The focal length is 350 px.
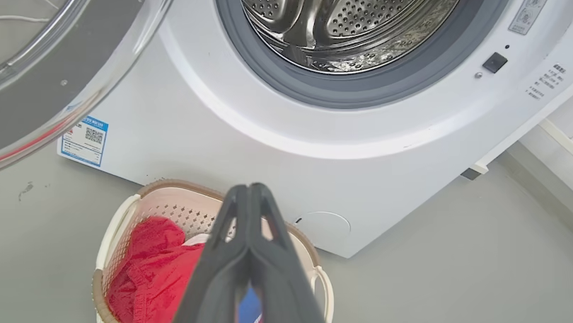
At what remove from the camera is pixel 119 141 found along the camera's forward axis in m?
0.541

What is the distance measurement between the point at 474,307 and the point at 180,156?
82.0 cm

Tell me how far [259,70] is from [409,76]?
7.95 inches

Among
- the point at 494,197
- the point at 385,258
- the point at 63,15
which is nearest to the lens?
the point at 63,15

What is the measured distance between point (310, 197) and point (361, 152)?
0.126 metres

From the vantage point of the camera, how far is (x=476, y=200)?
4.198 feet

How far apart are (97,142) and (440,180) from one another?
0.557 m

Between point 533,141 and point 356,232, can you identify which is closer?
point 356,232

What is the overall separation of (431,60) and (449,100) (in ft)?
0.218

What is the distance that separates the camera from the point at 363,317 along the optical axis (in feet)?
2.293

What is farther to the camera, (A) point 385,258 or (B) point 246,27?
(A) point 385,258

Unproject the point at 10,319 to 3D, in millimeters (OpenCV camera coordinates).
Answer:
(-358, 205, 414)

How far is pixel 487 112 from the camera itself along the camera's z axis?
480mm

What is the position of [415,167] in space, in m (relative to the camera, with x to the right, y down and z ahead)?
(0.200, 0.009, 0.554)

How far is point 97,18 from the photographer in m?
0.270

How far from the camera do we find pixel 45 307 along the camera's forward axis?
1.448 feet

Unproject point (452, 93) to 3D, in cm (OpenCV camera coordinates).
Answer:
(22.4, -9.3, 48.5)

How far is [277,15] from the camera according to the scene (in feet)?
2.565

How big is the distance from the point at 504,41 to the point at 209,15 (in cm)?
36.2

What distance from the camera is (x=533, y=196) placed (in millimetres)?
1579

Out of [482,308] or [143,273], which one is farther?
[482,308]

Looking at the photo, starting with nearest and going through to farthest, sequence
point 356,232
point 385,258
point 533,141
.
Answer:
point 356,232 → point 385,258 → point 533,141

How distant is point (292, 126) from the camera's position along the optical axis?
0.527 metres
